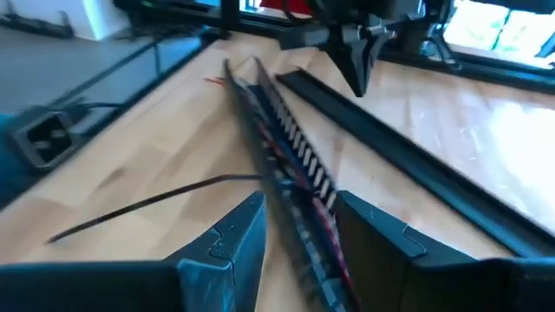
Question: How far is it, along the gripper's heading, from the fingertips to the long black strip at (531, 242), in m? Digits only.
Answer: 0.122

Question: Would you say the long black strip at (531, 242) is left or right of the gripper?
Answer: right

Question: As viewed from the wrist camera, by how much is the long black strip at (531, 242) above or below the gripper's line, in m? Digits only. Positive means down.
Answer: 0.112

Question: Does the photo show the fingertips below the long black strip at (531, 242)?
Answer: no

